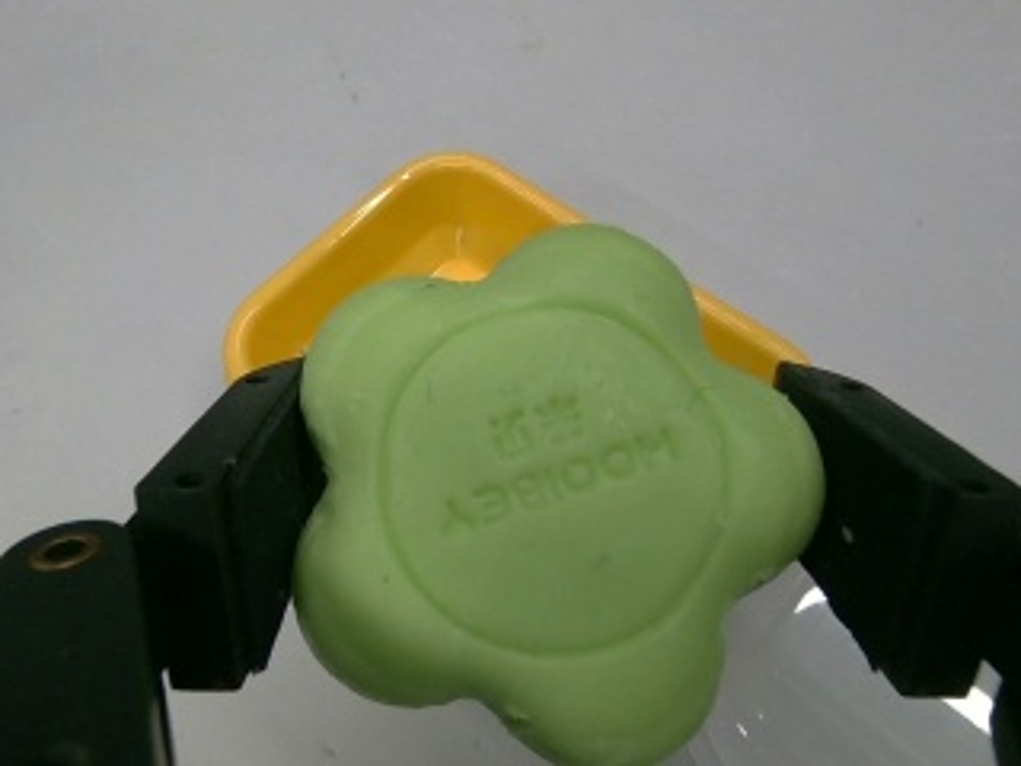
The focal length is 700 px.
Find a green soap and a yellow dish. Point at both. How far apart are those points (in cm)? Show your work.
Green soap: pixel (575, 486), depth ≈ 6.8 cm
Yellow dish: pixel (454, 212), depth ≈ 20.1 cm
Gap in the image plane ≈ 6.2 cm
Depth gap = 20.1 - 6.8 = 13.3 cm
Straight-line distance = sqrt(gap in the image plane^2 + depth gap^2) = sqrt(6.2^2 + 13.3^2) = 14.7 cm
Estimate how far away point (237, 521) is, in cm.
6.7
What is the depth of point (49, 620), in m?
0.056
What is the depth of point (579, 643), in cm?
6.8
